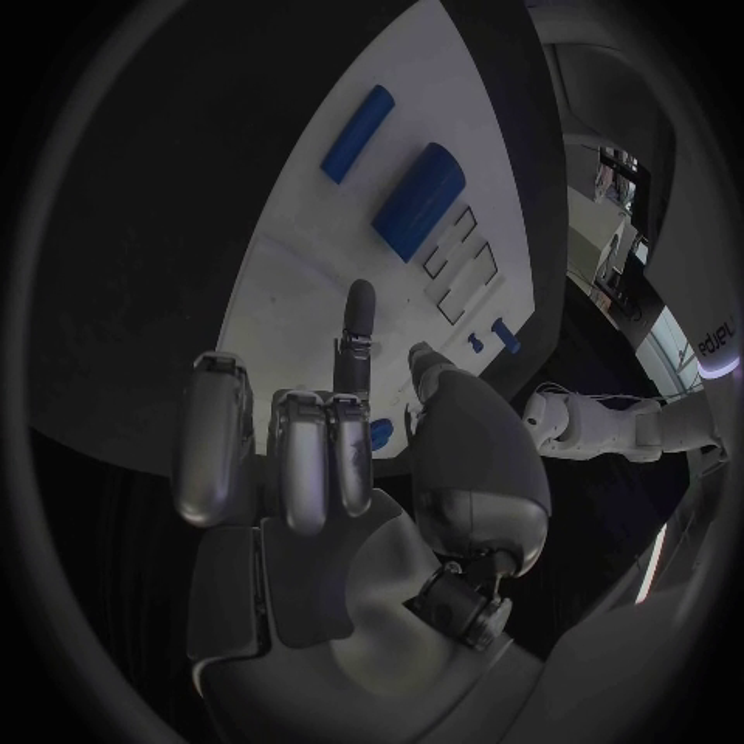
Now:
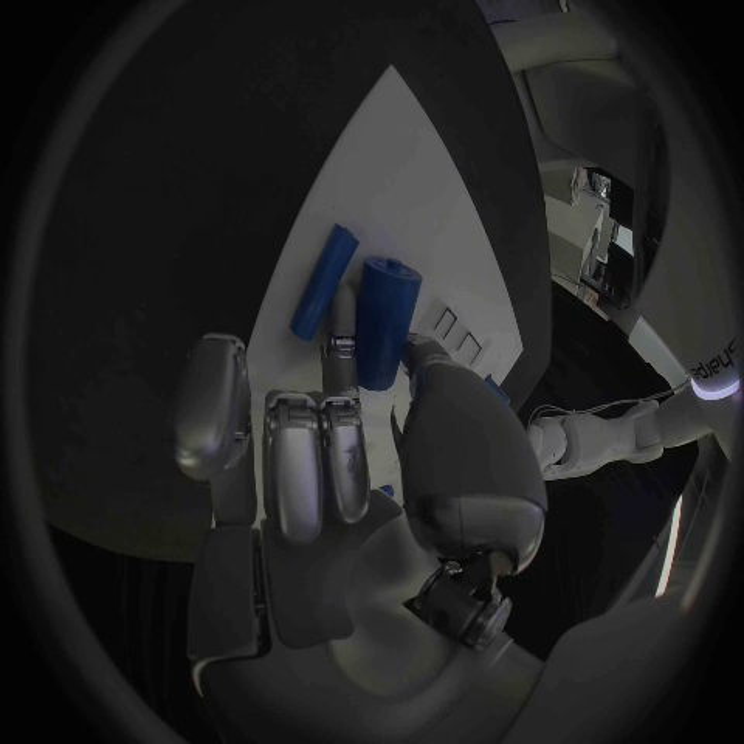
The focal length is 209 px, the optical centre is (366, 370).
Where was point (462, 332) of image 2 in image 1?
[481, 244]
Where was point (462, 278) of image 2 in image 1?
[483, 192]
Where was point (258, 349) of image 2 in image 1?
[281, 189]
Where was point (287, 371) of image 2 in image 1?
[306, 222]
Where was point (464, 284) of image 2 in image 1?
[484, 199]
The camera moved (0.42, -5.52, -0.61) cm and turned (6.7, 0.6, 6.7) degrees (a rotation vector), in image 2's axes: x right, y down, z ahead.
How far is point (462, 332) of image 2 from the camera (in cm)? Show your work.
Same point in image 1: (481, 244)
Lens distortion: too large to triangulate
Estimated depth ~ 17.6 cm
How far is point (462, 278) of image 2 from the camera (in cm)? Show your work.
Same point in image 1: (483, 192)
Lens distortion: too large to triangulate
Estimated depth ~ 16.1 cm
